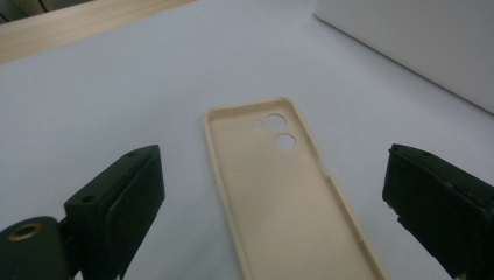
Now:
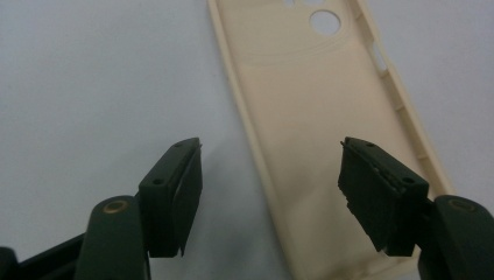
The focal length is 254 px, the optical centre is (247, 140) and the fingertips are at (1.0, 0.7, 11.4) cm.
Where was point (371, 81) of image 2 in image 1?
[318, 183]
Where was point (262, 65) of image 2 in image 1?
[241, 172]
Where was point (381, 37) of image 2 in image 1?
[324, 153]
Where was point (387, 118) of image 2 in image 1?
[334, 213]
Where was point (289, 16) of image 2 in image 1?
[260, 137]
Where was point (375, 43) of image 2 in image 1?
[320, 157]
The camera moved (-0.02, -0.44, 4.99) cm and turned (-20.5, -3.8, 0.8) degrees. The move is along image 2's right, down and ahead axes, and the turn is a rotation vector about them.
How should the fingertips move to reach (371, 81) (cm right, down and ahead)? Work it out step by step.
Same point in image 1: (318, 183)
Lens distortion: small
Corrected for the turn = (318, 183) rotated by (20.5, 3.8, -0.8) degrees = (337, 90)
Shift in x = 337 - 371 = -34 px
Pixels from centre = 337 - 247 = 90 px
Depth = (focal length × move right - pixels from centre × move ahead) / shift = (254 × (-0.02) - 90 × 4.99) / (-34) = (-5.08 - 449.1) / (-34) = -454.18 / (-34) = 13.4 cm
Right of the camera = (x - centre x) × depth / focal length = (371 - 247) × 13.4 / 254 = 6.5 cm
Down from the camera = (y - centre y) × depth / focal length = (81 - 140) × 13.4 / 254 = -3.1 cm
From the fingertips = (right, down, depth) - fingertips = (6.5, -3.1, 13.4) - (1.0, 0.7, 11.4) = (5.5, -3.8, 2.0) cm
Between the fingers? no
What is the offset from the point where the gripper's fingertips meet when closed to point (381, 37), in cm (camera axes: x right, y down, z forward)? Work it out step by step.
Same point in image 1: (324, 153)
Lens distortion: small
Corrected for the turn = (324, 153) rotated by (20.5, 3.8, -0.8) degrees = (347, 57)
Shift in x = 347 - 381 = -34 px
Pixels from centre = 347 - 247 = 100 px
Depth = (focal length × move right - pixels from centre × move ahead) / shift = (254 × (-0.02) - 100 × 4.99) / (-34) = (-5.08 - 499) / (-34) = -504.08 / (-34) = 14.8 cm
Right of the camera = (x - centre x) × depth / focal length = (381 - 247) × 14.8 / 254 = 7.8 cm
Down from the camera = (y - centre y) × depth / focal length = (37 - 140) × 14.8 / 254 = -6.0 cm
From the fingertips = (right, down, depth) - fingertips = (7.8, -6.0, 14.8) - (1.0, 0.7, 11.4) = (6.8, -6.7, 3.4) cm
Between the fingers? no
